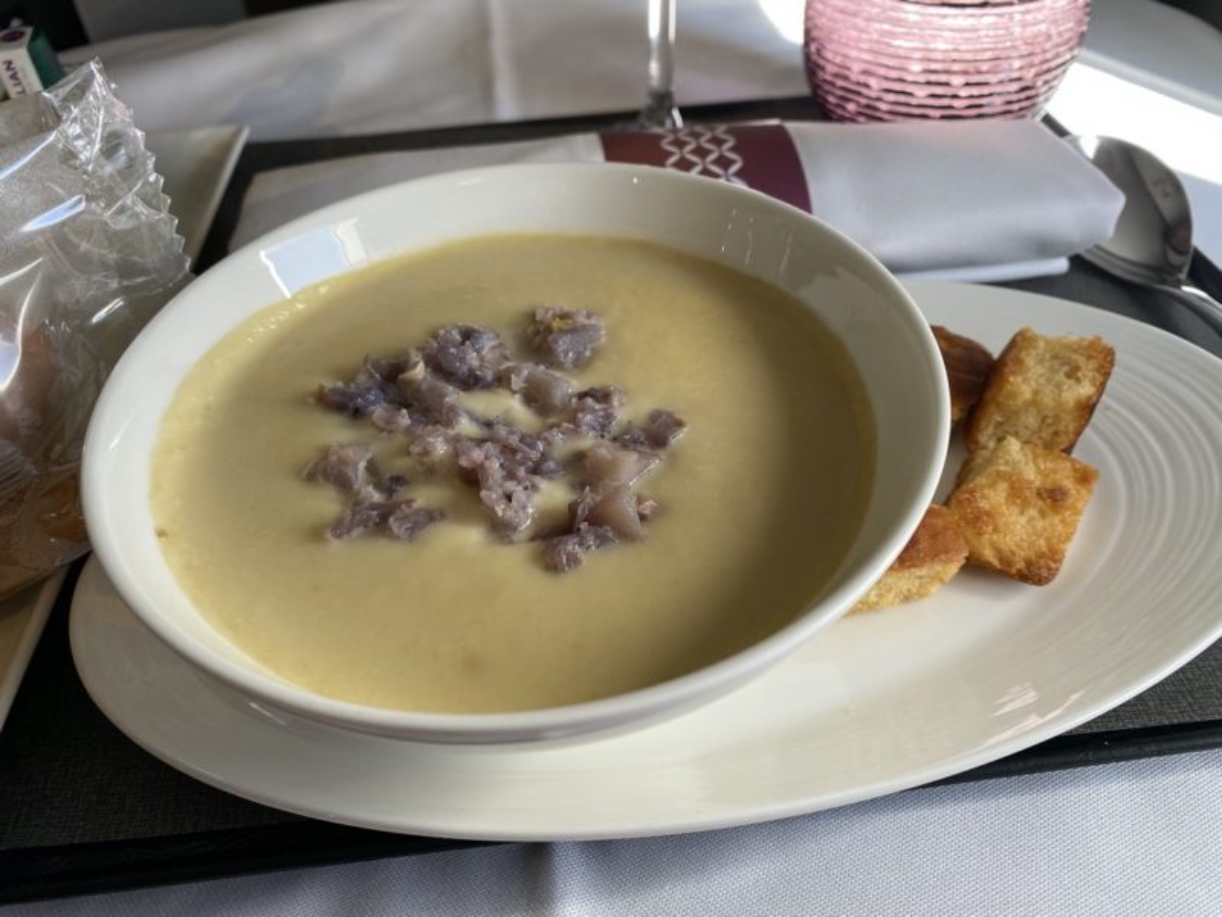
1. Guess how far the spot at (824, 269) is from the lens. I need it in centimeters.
36.1 centimeters
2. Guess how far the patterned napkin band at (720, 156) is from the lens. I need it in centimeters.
44.7 centimeters
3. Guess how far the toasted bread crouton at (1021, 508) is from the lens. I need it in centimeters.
33.0 centimeters
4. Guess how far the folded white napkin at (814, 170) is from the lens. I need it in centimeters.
43.9 centimeters
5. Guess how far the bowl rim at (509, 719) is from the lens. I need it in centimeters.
26.5 centimeters
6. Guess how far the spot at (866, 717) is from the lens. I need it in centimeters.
30.1 centimeters
